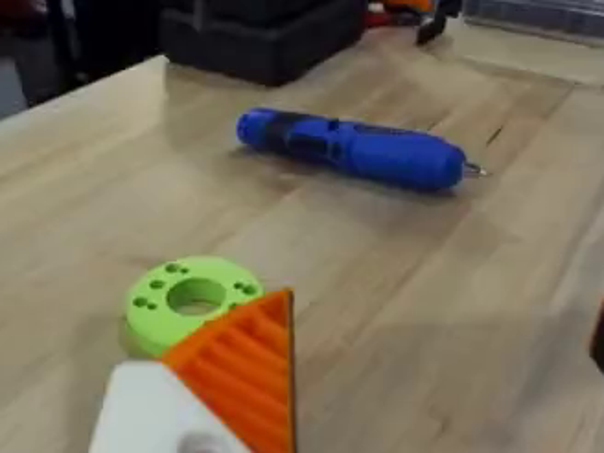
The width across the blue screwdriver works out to 1.6 in.
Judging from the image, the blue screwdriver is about 8.9 in long.
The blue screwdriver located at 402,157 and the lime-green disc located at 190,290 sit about 8.7 in from each other.
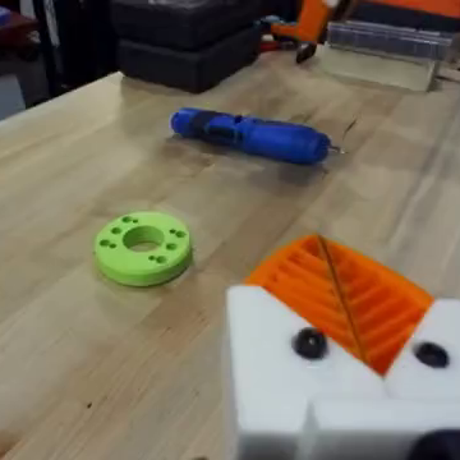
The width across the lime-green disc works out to 3.4 in.
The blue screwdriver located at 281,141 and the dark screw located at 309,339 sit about 17.6 in from each other.
